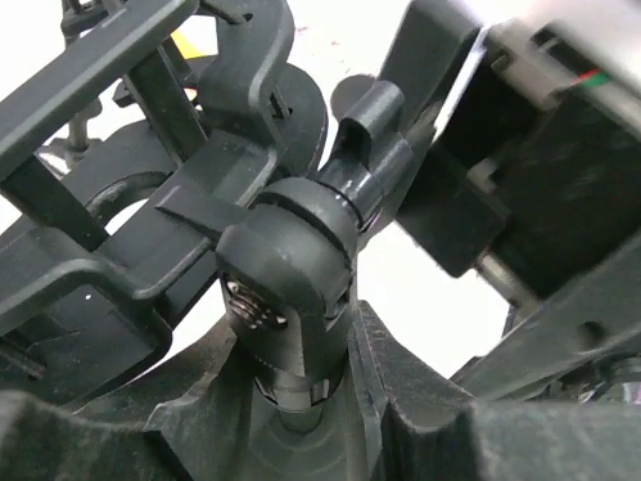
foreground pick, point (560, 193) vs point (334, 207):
point (334, 207)
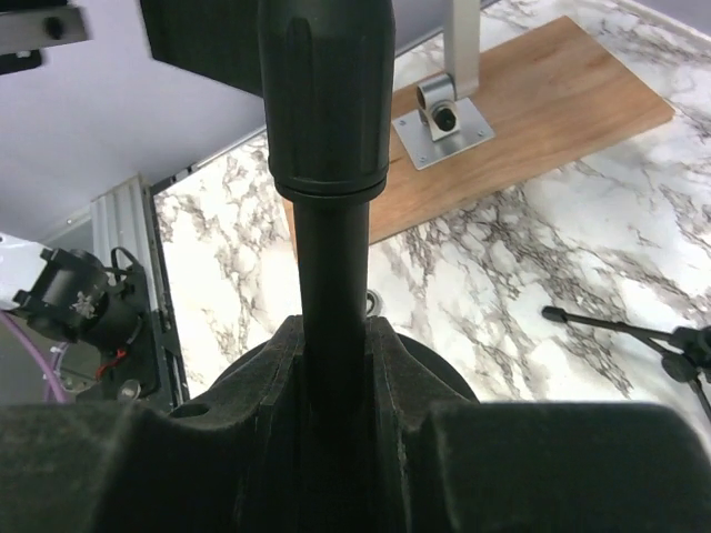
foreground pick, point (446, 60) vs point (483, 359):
point (483, 359)
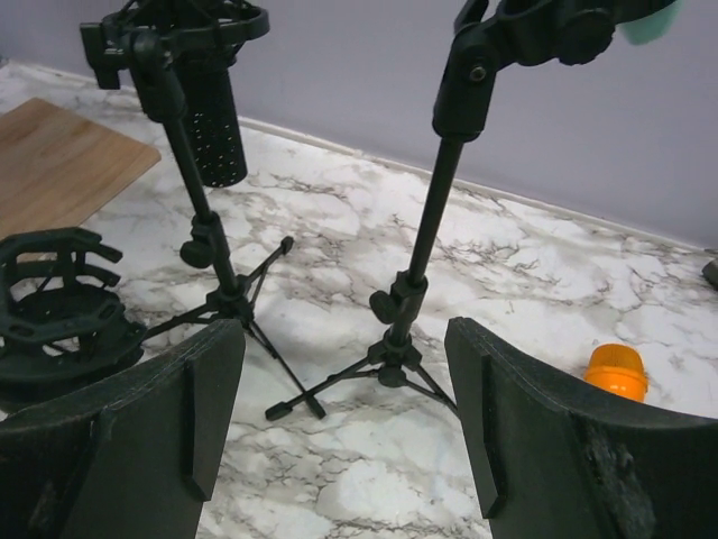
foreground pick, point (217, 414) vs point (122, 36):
point (217, 414)
